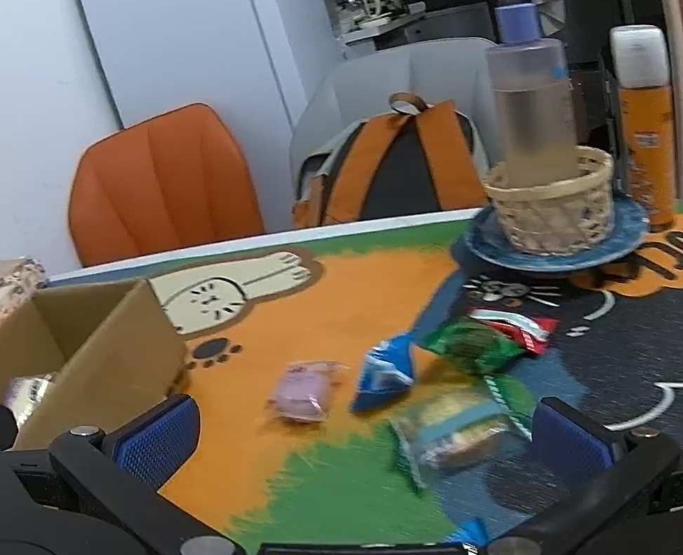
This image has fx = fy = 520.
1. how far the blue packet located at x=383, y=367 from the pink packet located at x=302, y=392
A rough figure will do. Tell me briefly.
Roughly 59mm in a straight line.
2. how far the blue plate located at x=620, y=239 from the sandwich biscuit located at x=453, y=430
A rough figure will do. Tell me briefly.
Roughly 224mm in a straight line.
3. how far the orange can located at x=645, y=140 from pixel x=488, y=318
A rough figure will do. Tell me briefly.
Roughly 219mm in a straight line.
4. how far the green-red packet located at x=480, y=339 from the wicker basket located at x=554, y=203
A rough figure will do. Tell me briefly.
Roughly 130mm in a straight line.
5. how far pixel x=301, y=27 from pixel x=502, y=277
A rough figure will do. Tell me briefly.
Roughly 1037mm in a straight line.
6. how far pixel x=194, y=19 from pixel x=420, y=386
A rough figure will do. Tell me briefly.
Roughly 1127mm in a straight line.
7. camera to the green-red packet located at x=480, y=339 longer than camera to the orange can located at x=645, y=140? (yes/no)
no
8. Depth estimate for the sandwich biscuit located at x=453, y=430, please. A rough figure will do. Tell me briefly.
279mm, roughly.
